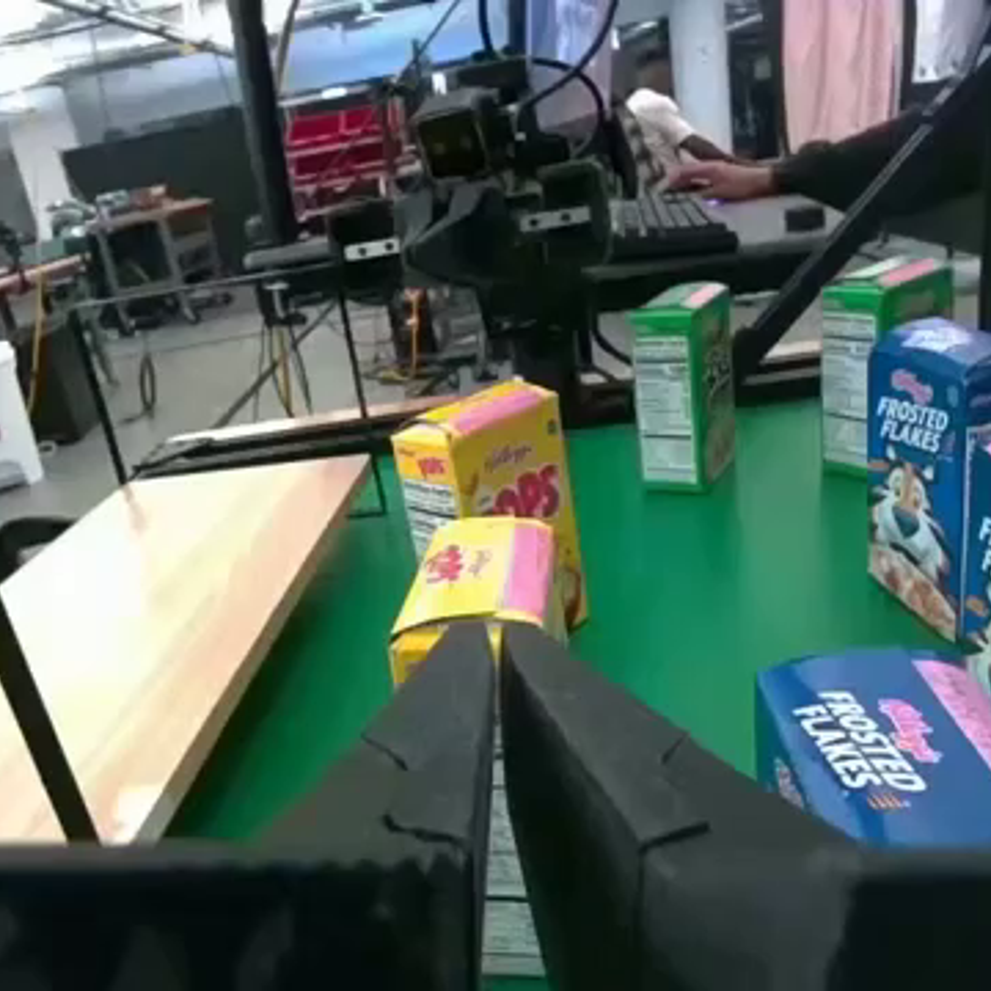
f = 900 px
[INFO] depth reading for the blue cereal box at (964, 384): 34.5 centimeters
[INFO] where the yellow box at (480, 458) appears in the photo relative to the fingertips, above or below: Above
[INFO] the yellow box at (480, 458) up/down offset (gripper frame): Down 6.0 centimeters
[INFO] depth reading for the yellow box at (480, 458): 39.3 centimeters
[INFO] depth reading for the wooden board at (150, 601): 46.8 centimeters
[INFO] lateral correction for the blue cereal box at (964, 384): Right 20.4 centimeters
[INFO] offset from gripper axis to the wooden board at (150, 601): Left 14.9 centimeters and down 15.3 centimeters
